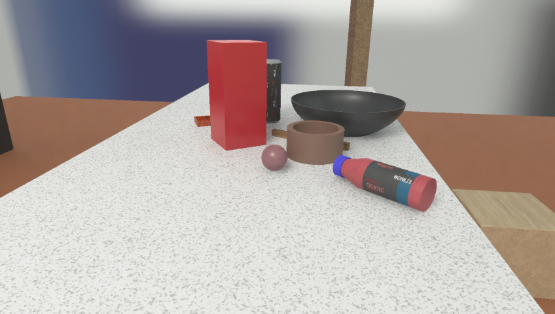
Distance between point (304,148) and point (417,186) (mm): 201
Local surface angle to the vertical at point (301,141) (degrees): 0
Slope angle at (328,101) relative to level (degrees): 52
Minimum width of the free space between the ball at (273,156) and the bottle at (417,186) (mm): 72
